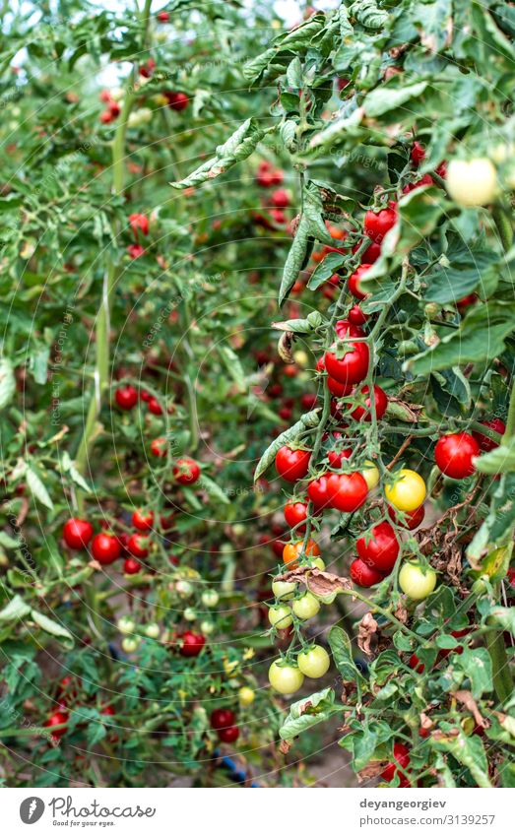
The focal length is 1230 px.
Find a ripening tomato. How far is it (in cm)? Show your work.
Pixel: (379, 547)
Edges: (378, 570), (379, 523)
Span in pixels = sqrt((379 - 378)^2 + (570 - 523)^2) = 47 px
Physical span ≈ 4.0 cm
Depth = focal length * physical span / span in pixels = 1230 * 4.0 / 47 = 104.7 cm
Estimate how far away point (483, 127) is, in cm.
88.6
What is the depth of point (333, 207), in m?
1.112
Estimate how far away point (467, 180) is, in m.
0.853
